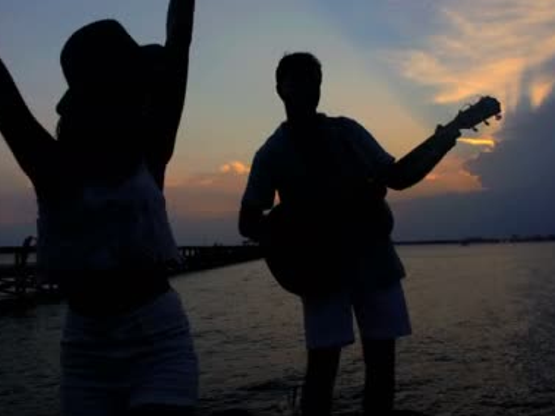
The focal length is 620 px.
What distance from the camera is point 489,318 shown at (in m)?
18.7

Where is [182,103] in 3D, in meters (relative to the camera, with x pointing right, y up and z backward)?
(-0.25, 0.28, -1.63)

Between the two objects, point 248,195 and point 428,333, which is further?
point 428,333

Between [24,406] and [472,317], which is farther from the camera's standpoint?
[472,317]

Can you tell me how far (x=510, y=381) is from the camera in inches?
385

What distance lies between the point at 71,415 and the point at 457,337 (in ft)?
46.0

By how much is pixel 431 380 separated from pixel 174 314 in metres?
8.91

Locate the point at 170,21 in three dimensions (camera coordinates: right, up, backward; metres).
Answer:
(-0.30, 0.52, -1.71)

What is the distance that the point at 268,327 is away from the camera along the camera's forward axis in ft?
55.1

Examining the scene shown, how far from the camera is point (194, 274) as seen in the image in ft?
170

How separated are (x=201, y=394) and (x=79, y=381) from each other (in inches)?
304

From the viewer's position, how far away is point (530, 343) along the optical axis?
45.4 feet

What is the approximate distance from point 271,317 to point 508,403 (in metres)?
11.5

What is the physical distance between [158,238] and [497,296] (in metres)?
27.2

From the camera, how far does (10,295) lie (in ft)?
93.9

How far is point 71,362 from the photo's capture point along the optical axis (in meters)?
1.55

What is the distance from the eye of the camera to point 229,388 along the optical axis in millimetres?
9256

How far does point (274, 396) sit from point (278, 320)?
32.3 feet

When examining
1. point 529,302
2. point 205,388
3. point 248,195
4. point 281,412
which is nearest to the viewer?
point 248,195

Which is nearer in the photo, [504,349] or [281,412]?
[281,412]

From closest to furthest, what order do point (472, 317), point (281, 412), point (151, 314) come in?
point (151, 314) → point (281, 412) → point (472, 317)

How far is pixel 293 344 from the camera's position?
13490 millimetres

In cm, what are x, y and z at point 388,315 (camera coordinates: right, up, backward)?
(57, -55, -319)
